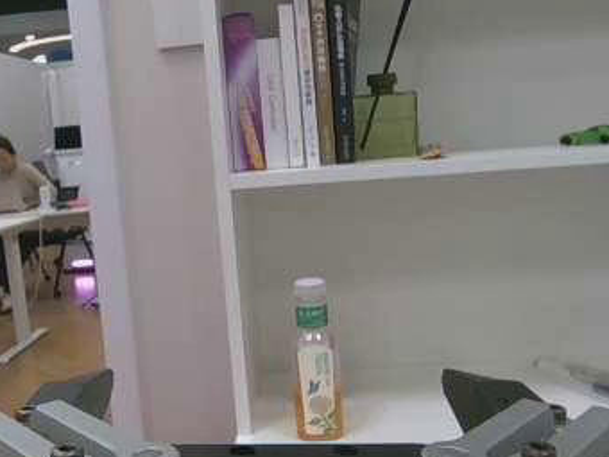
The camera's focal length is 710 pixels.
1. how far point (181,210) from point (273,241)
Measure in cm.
15.8 centimeters
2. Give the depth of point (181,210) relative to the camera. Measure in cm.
114.2 centimeters
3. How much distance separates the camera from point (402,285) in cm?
115.0 centimeters
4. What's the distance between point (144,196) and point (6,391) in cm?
255.5 centimeters
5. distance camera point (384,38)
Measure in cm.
109.3 centimeters
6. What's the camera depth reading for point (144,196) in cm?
114.0 centimeters
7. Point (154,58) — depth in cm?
110.6 centimeters
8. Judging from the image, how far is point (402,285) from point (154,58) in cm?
53.8 centimeters
